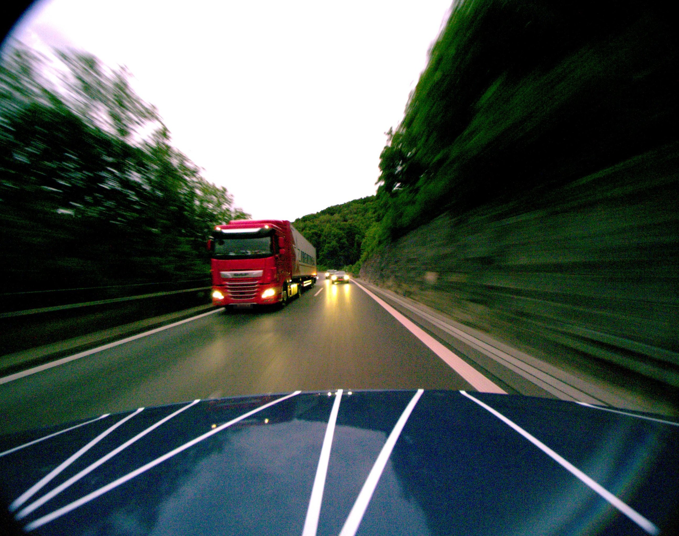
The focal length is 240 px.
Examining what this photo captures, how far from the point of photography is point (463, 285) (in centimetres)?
671

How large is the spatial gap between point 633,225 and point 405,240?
12.9 metres

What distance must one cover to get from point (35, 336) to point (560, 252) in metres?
10.00

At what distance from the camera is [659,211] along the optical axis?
288 centimetres

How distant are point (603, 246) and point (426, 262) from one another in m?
7.11

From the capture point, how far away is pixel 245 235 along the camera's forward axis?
8735 millimetres

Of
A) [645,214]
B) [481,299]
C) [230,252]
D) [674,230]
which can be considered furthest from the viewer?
[230,252]

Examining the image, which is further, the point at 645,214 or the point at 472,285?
the point at 472,285

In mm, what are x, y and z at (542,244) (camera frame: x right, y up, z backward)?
(3773, 481, -4460)

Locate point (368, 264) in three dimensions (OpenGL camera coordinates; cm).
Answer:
(379, 83, -3294)

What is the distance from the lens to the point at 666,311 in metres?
2.49

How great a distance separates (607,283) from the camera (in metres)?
3.16

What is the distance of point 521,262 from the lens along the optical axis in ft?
15.9

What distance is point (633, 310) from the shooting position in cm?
279

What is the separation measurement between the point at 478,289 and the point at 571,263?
2285mm

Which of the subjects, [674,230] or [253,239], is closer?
[674,230]

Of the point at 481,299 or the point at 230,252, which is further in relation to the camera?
the point at 230,252

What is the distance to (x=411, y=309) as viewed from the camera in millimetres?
9314

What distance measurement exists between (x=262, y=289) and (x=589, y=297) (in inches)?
330

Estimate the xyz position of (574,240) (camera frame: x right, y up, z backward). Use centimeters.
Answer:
(375, 48, -383)

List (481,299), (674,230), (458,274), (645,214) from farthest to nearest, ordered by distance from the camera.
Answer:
(458,274) > (481,299) > (645,214) > (674,230)

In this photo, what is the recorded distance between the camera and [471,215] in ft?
25.3

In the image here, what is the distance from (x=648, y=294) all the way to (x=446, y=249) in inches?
239
